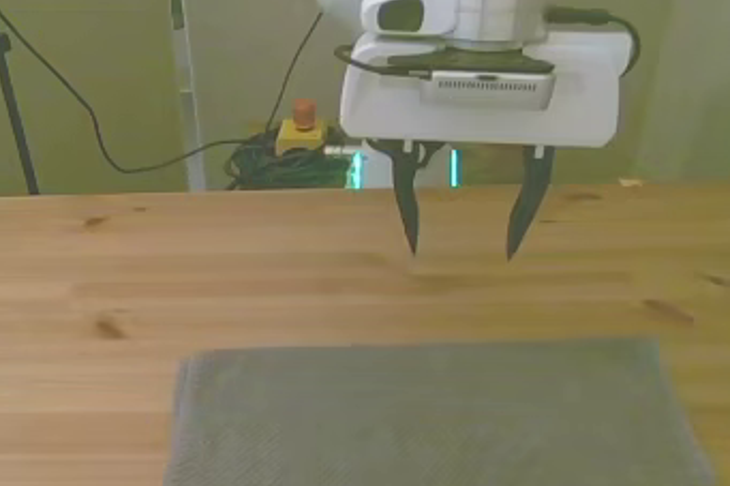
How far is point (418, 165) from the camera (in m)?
0.637
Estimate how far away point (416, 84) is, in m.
0.605
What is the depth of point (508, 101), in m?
0.599
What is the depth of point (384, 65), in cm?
60.0
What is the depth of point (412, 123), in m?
0.615
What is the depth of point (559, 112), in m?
0.597
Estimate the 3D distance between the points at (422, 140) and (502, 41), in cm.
9.8
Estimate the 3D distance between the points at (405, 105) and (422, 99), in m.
0.013
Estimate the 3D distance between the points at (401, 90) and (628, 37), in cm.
15.9
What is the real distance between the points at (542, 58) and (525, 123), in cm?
4.7
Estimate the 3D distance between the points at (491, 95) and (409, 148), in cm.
7.1
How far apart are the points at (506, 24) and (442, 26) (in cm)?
4.2
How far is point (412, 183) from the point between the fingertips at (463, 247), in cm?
7.3
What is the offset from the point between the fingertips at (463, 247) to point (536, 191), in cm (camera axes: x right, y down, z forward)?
4.6, -4.2, -4.0
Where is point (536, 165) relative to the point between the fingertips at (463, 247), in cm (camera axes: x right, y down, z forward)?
4.3, -6.0, -4.9
